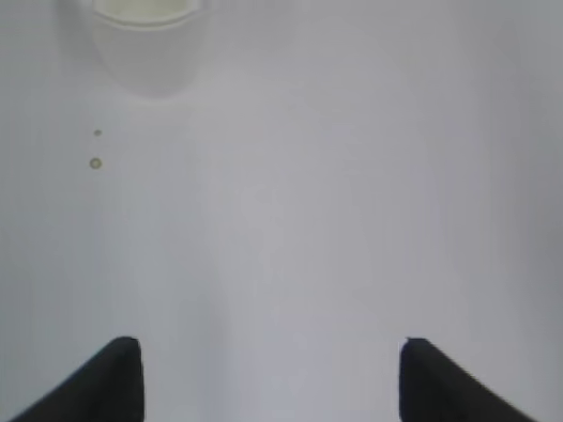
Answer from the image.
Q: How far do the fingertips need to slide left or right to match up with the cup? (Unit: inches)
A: Approximately 2.5 inches to the left.
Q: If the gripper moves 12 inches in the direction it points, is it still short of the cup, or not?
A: no
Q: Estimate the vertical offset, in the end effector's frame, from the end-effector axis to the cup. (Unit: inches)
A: You need 2.6 inches up.
